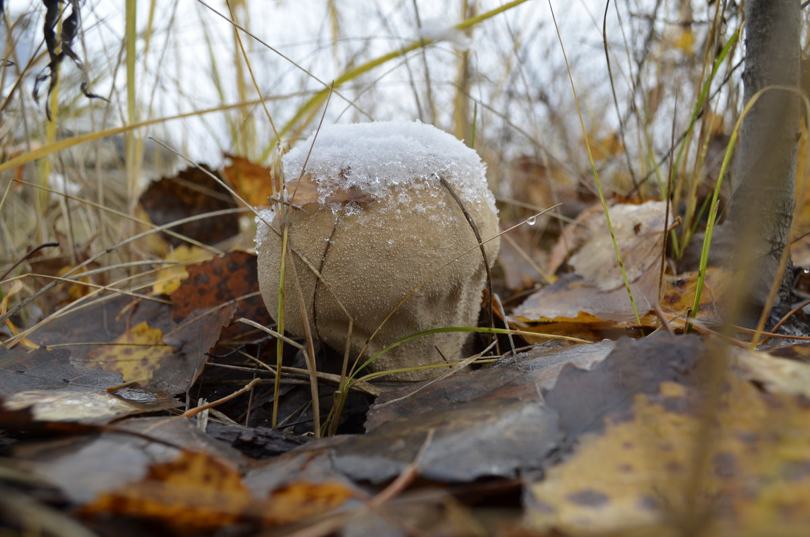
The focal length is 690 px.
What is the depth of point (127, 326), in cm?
21.7
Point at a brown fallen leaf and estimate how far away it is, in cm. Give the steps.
Location: (618, 302)
Edge pixels: (514, 309), (721, 294)
Apparent size = sqrt((721 - 514)**2 + (309 - 294)**2) = 208 px
True size ~ 6.1 cm
Depth = focal length * true size / apparent size = 690 * 6.1 / 208 = 20.2 cm
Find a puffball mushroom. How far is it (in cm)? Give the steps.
Location: (382, 241)
Edge pixels: (368, 124), (397, 377)
Apparent size = sqrt((397 - 368)**2 + (377 - 124)**2) = 255 px
True size ~ 6.1 cm
Depth = focal length * true size / apparent size = 690 * 6.1 / 255 = 16.5 cm
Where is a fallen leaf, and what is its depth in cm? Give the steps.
Location: (487, 382)
Edge pixels: (368, 414), (613, 346)
Apparent size = sqrt((613 - 368)**2 + (414 - 346)**2) = 254 px
True size ~ 5.4 cm
Depth = focal length * true size / apparent size = 690 * 5.4 / 254 = 14.7 cm
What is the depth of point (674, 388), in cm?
11.8
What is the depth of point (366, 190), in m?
0.16
